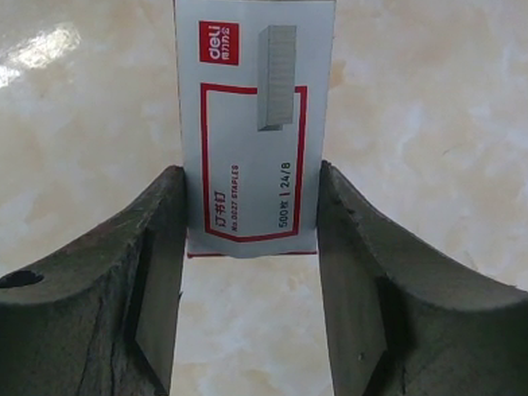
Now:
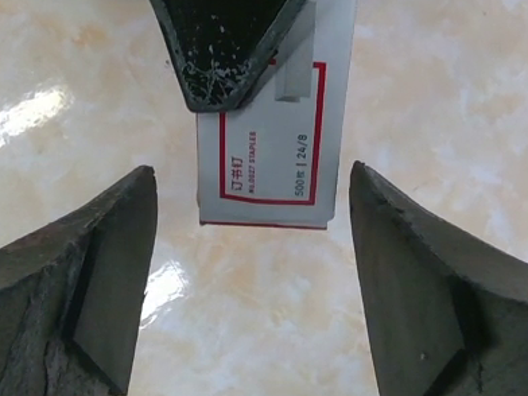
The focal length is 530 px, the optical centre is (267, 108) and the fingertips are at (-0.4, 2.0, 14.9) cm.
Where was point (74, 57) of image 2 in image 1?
out of view
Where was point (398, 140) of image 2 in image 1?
[431, 100]
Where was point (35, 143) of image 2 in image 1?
[37, 86]
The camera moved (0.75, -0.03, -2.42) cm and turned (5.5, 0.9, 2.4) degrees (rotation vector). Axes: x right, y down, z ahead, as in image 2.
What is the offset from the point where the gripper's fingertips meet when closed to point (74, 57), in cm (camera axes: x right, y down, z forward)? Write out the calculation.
Same point in image 1: out of view, so can't triangulate
Depth by eye ≈ 24.6 cm
Right of the camera = (x − centre x) × depth ÷ focal length = (74 − 267) × 24.6 ÷ 530 = -9.0 cm
Down from the camera = (y − centre y) × depth ÷ focal length = (57 − 108) × 24.6 ÷ 530 = -2.4 cm
Offset = (right, down, depth) − fingertips = (-9.0, -2.4, 24.6) − (-0.4, 2.0, 14.9) = (-8.6, -4.4, 9.7) cm
Between the fingers? no
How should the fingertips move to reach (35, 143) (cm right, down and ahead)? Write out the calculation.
Same point in image 1: (37, 86)
Lens distortion: small
With the camera's turn undone = (37, 86) rotated by (-5.5, -0.9, -2.4) degrees = (27, 147)
Shift in x = 27 − 35 = -8 px, too small to triangulate
Depth by eye ≈ 23.7 cm
Right of the camera = (x − centre x) × depth ÷ focal length = (35 − 267) × 23.7 ÷ 530 = -10.4 cm
Down from the camera = (y − centre y) × depth ÷ focal length = (143 − 108) × 23.7 ÷ 530 = 1.6 cm
Offset = (right, down, depth) − fingertips = (-10.4, 1.6, 23.7) − (-0.4, 2.0, 14.9) = (-10.0, -0.4, 8.8) cm
Between the fingers? no
